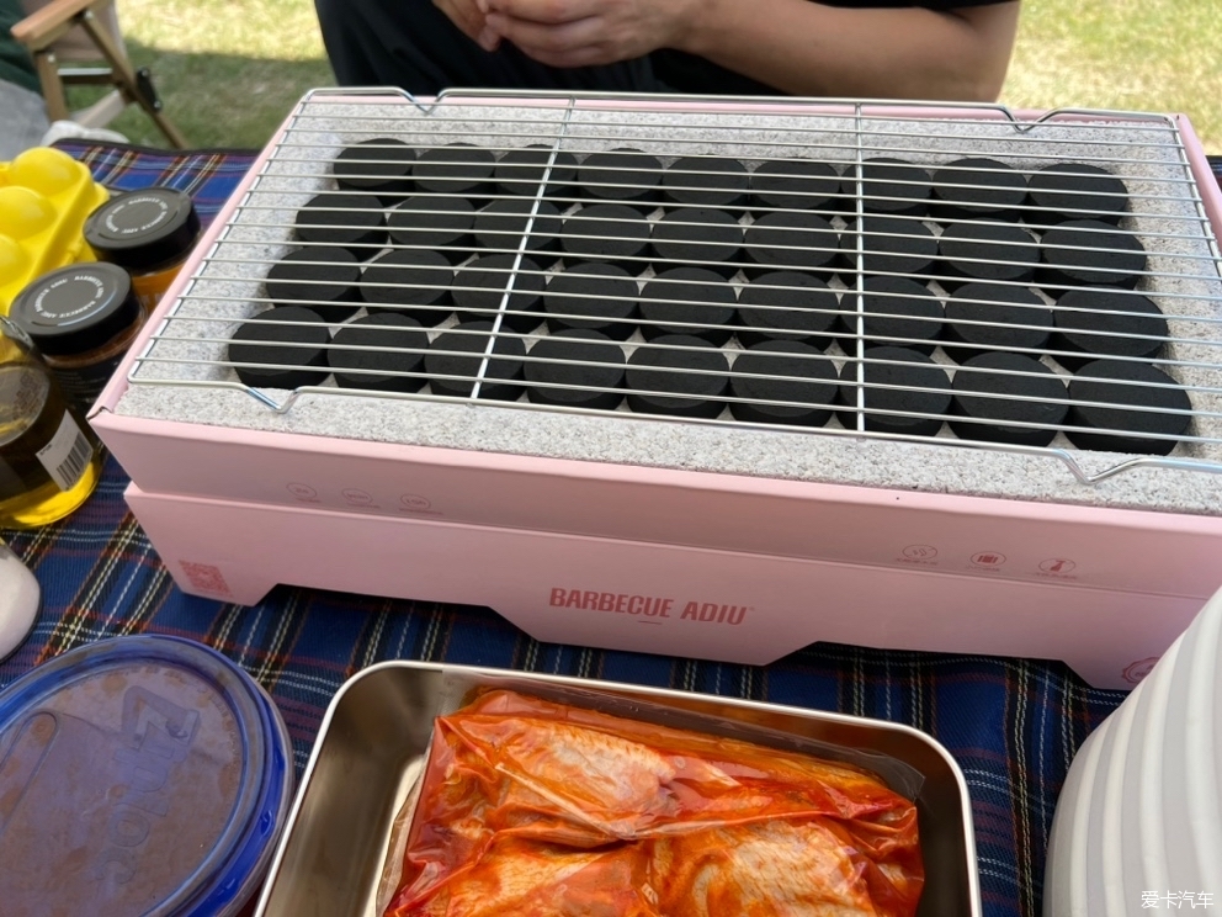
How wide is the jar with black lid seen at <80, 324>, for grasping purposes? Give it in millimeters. 65 millimeters
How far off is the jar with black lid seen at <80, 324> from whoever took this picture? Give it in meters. 0.548 meters
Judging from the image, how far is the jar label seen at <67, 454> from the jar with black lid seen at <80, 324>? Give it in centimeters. 7.1 centimeters
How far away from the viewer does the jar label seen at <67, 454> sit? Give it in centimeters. 57.5 centimeters
